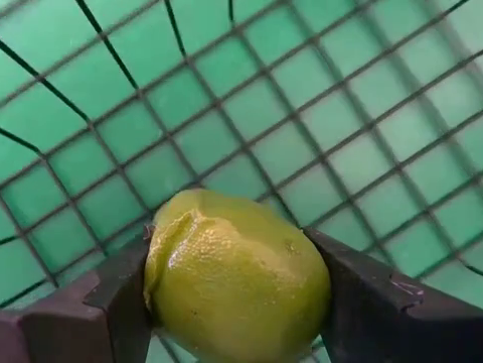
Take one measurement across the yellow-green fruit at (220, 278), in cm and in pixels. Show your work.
Actual span ≈ 4.7 cm
Opposite edges: (146, 263), (328, 300)
Span in the image = √((328 - 146)² + (300 - 263)²) = 186 px
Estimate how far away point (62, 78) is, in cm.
15.7
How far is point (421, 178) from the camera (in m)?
0.153
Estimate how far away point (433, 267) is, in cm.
15.3
